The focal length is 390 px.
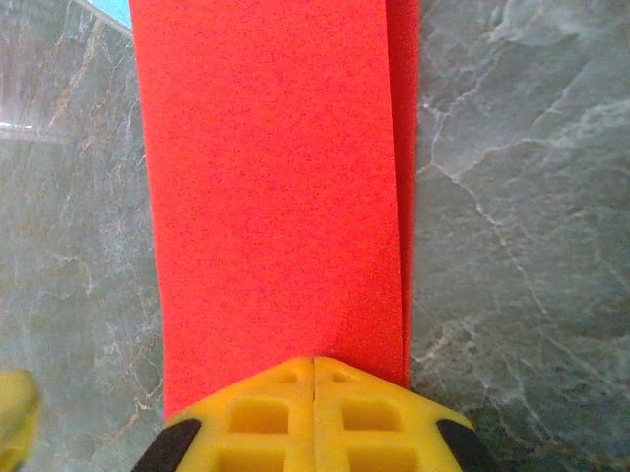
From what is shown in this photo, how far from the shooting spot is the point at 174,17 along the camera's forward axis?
98 mm

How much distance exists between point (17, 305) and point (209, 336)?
181 millimetres

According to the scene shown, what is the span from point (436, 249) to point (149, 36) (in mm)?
95

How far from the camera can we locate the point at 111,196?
0.127 m

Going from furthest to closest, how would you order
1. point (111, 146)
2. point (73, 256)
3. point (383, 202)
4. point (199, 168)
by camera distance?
point (73, 256)
point (111, 146)
point (199, 168)
point (383, 202)

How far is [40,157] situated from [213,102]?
12.2 cm

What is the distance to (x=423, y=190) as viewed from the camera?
70 mm

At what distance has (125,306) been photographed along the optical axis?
128mm

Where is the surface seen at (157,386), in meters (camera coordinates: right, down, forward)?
(-0.051, 0.049, 0.121)

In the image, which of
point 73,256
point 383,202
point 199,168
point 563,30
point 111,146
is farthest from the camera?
point 73,256

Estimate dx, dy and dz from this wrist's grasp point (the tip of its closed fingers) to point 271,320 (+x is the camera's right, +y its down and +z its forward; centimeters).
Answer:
(-1.2, -1.4, -0.1)

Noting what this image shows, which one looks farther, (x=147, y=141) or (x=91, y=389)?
(x=91, y=389)

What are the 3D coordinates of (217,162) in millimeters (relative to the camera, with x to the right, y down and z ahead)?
(-25, -18, 96)

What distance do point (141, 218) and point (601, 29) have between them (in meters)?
0.114

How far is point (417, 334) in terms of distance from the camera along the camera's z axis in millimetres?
73

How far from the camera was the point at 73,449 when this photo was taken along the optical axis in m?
0.175

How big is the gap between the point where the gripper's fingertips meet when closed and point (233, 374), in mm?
23

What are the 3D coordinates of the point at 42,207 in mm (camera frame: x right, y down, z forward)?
(-125, -11, 173)

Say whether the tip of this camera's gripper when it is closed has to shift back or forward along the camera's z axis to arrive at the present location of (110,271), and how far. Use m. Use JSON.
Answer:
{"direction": "forward", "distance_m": 0.040}

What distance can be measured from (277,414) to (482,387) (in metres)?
0.037

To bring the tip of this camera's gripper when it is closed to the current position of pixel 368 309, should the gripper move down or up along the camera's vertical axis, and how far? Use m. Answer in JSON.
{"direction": "up", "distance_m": 0.020}

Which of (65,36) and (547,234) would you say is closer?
(547,234)

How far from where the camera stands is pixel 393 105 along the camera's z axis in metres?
0.070

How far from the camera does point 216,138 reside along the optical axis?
9.5 centimetres

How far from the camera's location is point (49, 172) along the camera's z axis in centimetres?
16.3

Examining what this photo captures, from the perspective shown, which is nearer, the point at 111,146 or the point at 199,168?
the point at 199,168
